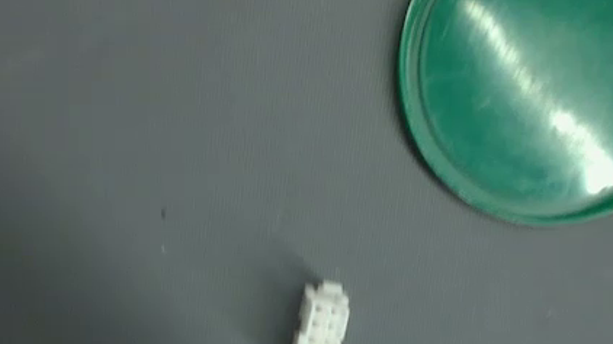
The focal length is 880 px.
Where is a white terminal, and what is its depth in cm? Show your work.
Position in the image: (320, 337)
Endpoints: (295, 333), (342, 343)
Size in pixels = sqrt((342 - 295)^2 + (343 - 333)^2) = 48 px
Physical size: about 1.3 cm
Distance = focal length * physical size / size in pixels = 880 * 1.3 / 48 = 23.8 cm
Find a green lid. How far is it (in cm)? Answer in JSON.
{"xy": [561, 77], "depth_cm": 23.7}
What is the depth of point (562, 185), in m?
0.241
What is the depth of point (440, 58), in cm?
23.5
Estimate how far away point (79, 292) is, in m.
0.243
